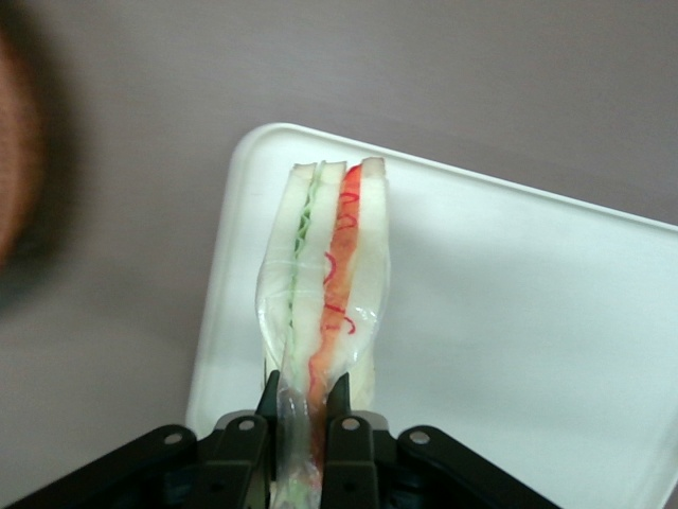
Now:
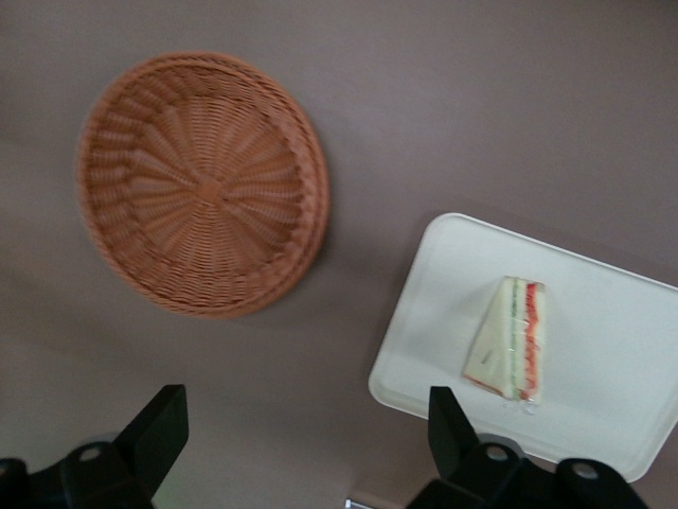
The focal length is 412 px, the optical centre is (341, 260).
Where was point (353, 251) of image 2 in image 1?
[125, 211]
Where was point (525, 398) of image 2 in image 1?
hidden
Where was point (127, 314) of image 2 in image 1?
out of view
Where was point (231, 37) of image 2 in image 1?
out of view
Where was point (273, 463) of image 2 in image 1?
out of view
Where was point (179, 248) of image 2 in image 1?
out of view
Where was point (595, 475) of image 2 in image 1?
on the gripper
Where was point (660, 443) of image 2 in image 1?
[662, 485]
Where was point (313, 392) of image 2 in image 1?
[109, 446]
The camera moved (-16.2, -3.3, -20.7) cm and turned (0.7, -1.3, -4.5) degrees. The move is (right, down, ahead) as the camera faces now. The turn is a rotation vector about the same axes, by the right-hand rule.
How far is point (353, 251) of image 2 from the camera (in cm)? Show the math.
Match in image 1: (125, 211)
Lens distortion: small
With the camera's turn undone = (125, 211) rotated by (-0.7, 1.3, 4.5) degrees = (141, 200)
Shift in x = 141 − 353 = -212 px
Pixels from centre = 141 − 341 = -200 px
Depth = (focal length × move right − pixels from centre × move ahead) ÷ shift = (412 × (-16.2) − (-200) × (-20.7)) ÷ (-212) = (-6674.4 − 4140) ÷ (-212) = -10814.4 ÷ (-212) = 51.0 cm
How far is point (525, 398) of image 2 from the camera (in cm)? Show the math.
Match in image 1: hidden, so can't triangulate
Estimated depth ≈ 42.4 cm
